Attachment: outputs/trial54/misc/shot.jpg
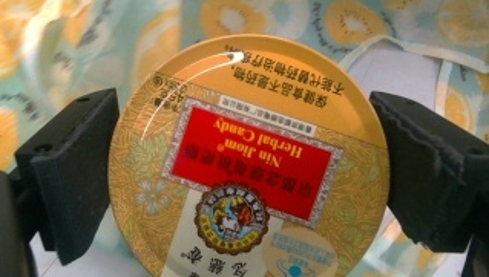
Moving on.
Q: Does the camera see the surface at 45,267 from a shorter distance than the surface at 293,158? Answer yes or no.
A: no
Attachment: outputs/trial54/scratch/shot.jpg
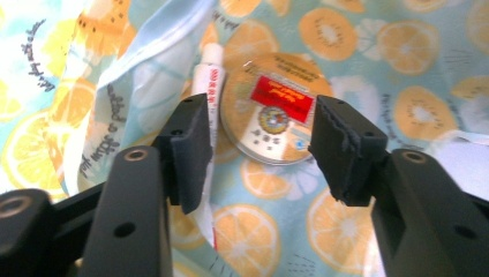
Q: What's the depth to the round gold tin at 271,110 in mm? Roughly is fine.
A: roughly 147 millimeters
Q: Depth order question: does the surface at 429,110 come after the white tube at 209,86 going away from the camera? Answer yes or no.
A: yes
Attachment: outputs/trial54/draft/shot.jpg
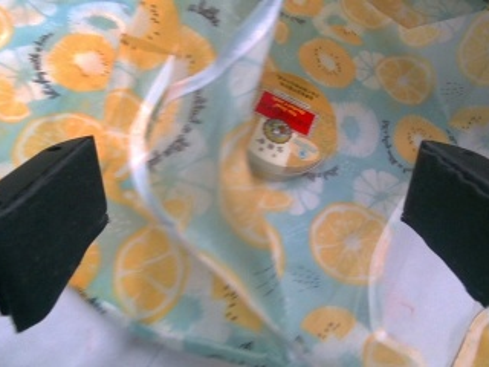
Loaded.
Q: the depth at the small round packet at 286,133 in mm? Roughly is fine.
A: roughly 201 millimeters
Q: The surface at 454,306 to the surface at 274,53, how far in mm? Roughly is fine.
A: roughly 211 millimeters
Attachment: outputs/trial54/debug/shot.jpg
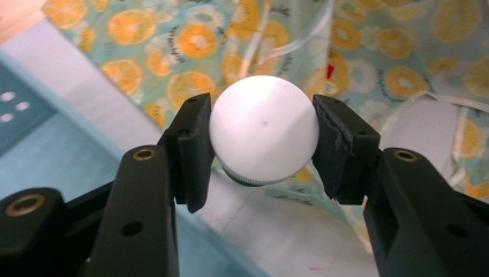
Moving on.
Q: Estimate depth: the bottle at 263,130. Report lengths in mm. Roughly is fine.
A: roughly 86 millimeters
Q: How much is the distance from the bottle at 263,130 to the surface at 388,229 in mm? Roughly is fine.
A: roughly 46 millimeters
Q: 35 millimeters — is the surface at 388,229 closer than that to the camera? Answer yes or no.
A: no
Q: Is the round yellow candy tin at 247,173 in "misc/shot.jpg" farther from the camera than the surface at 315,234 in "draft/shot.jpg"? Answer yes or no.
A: no
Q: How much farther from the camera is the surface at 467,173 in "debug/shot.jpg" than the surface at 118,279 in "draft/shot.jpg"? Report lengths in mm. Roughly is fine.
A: 97 millimeters
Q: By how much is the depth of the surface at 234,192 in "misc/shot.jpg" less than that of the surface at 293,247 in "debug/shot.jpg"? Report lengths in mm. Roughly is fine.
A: 143 millimeters
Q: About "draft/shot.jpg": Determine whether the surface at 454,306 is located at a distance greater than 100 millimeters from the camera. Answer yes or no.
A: yes
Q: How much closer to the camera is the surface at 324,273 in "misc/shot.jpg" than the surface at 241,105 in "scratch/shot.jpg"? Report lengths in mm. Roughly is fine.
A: 69 millimeters
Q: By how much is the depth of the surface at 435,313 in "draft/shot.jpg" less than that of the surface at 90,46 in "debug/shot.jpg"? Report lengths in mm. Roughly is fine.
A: 58 millimeters
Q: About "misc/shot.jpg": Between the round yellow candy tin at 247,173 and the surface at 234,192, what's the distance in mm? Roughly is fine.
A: roughly 5 millimeters
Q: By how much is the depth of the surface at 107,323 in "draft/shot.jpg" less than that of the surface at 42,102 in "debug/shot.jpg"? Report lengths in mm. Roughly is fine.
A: 65 millimeters
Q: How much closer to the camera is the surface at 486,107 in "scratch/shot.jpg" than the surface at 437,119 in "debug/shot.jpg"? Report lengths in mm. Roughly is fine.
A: 90 millimeters
